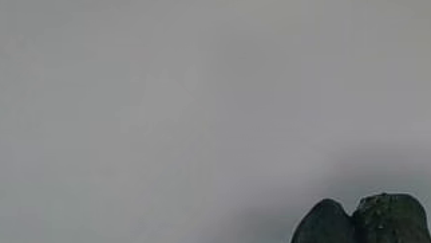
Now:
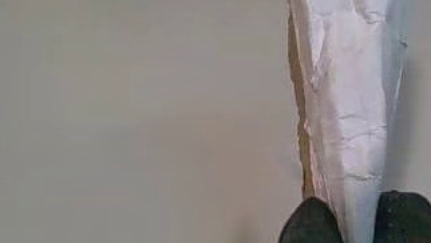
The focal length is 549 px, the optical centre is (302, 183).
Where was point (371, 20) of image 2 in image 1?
out of view
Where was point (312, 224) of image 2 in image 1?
on the gripper
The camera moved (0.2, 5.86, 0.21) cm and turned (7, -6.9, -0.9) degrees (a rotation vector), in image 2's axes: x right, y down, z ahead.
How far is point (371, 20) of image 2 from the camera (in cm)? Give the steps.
Same point in image 1: out of view, so can't triangulate
Depth by eye ≈ 9.7 cm
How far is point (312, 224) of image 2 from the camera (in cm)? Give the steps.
Same point in image 1: it moves with the camera, so can't triangulate
Depth by eye ≈ 7.8 cm
